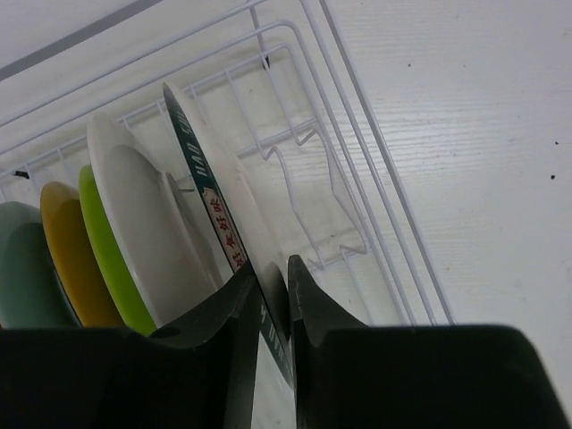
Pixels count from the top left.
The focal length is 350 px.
How far is it from point <406, 130> over to point <389, 121>, in m?
=> 0.016 m.
From the camera's viewpoint, is point <169, 307> closer in than point <406, 130>?
=> Yes.
Is the camera closer to point <5, 211> than to point <389, 121>?
=> Yes.
What distance is point <17, 280> from the camera at, in m?
=> 0.175 m.
